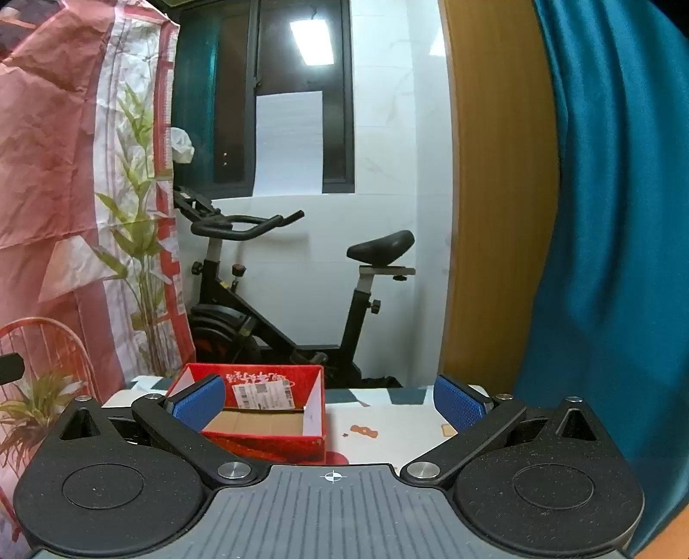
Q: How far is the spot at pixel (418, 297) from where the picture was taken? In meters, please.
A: approx. 1.32 metres
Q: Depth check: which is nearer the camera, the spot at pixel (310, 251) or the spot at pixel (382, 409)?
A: the spot at pixel (382, 409)
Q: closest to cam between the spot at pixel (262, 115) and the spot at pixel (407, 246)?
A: the spot at pixel (407, 246)
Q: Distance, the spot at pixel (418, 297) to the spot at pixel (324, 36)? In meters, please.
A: approx. 1.38 metres
